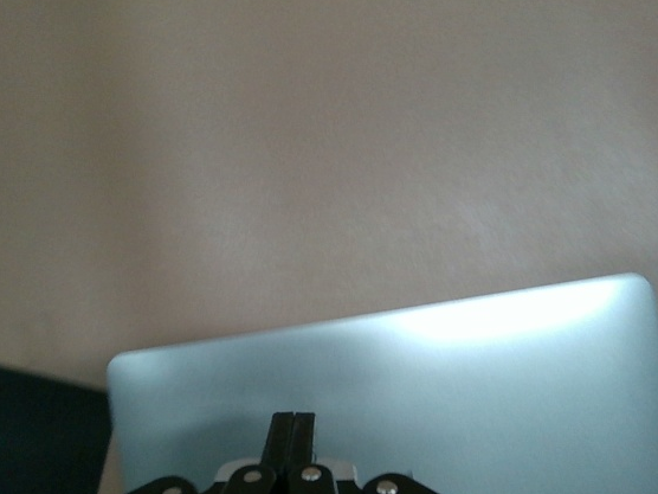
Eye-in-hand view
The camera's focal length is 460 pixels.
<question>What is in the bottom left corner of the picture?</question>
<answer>It is a flat, dark object with a straight edge, only partly in view.</answer>
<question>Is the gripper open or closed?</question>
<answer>Closed.</answer>
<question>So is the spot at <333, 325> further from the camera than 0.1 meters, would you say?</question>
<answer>Yes.</answer>
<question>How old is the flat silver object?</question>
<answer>Can't tell from the photo.</answer>
